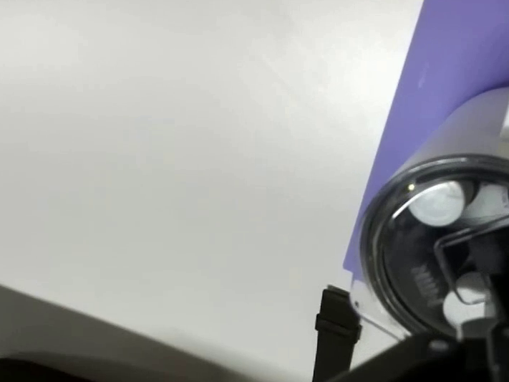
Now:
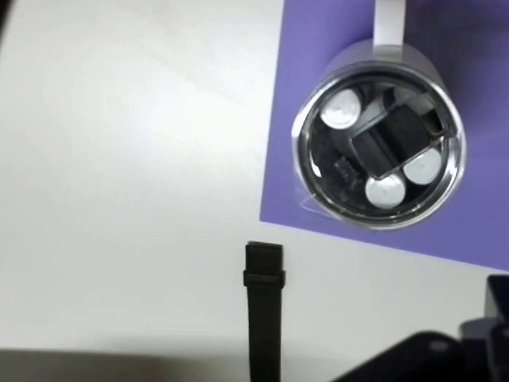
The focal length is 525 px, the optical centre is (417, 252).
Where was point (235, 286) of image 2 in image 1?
[306, 327]
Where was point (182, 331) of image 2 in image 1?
[250, 353]
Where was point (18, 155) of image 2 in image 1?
[122, 144]
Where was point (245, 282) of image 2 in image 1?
[317, 326]
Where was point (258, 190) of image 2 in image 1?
[349, 235]
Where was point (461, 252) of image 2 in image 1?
out of view
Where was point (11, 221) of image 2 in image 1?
[109, 205]
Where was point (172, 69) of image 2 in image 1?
[278, 84]
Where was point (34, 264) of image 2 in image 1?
[125, 251]
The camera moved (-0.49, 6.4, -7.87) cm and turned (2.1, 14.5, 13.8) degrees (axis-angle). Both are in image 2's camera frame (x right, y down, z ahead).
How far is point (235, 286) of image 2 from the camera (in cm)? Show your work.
Same point in image 1: (306, 327)
Lens distortion: small
With the camera's turn undone = (306, 327) rotated by (-2.1, -14.5, -13.8) degrees = (183, 398)
Disparity in y = 398 − 286 = 112 px
Pixels from centre = 398 − 252 = 146 px
Depth = (focal length × move down − pixels from centre × move ahead) ÷ disparity = (525 × 6.4 − 146 × (-7.87)) ÷ 112 = (3360 − (-1149.02)) ÷ 112 = 4509.02 ÷ 112 = 40.3 cm
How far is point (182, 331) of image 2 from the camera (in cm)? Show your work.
Same point in image 1: (250, 353)
Lens distortion: small
With the camera's turn undone = (250, 353) rotated by (-2.1, -14.5, -13.8) degrees = (123, 445)
Disparity in y = 445 − 331 = 114 px
Pixels from centre = 445 − 252 = 193 px
Depth = (focal length × move down − pixels from centre × move ahead) ÷ disparity = (525 × 6.4 − 193 × (-7.87)) ÷ 114 = (3360 − (-1518.91)) ÷ 114 = 4878.91 ÷ 114 = 42.8 cm
